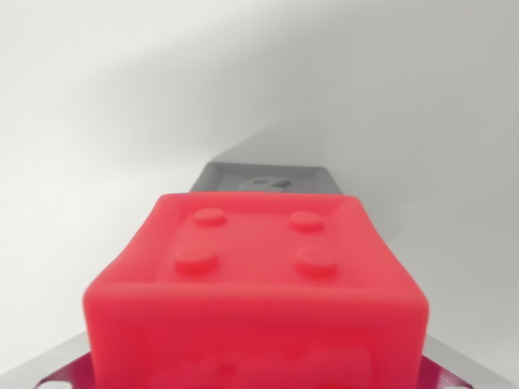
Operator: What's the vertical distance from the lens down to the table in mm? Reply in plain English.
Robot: The camera is at 184 mm.
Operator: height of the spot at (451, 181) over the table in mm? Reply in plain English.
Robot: Its height is 0 mm.
